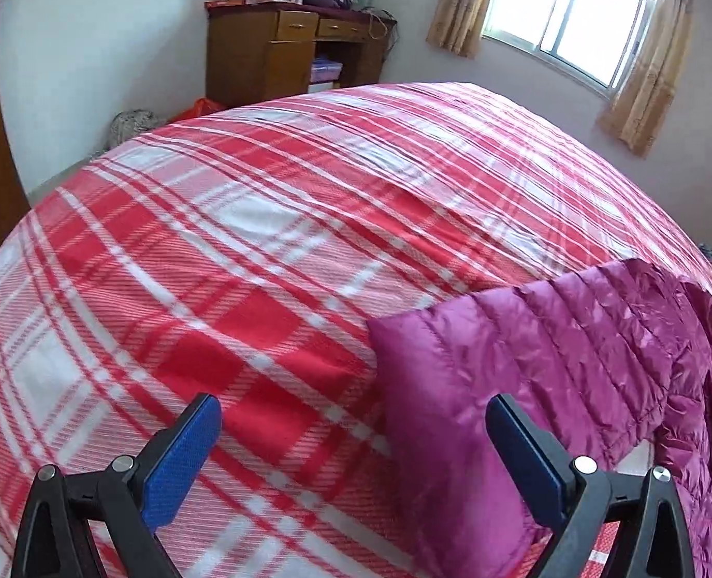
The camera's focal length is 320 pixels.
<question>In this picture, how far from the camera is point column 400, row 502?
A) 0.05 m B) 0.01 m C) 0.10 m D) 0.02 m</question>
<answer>C) 0.10 m</answer>
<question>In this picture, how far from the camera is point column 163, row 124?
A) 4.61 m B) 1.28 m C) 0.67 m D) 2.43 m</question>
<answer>B) 1.28 m</answer>
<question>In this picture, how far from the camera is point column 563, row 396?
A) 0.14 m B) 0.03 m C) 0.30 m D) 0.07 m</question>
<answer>A) 0.14 m</answer>
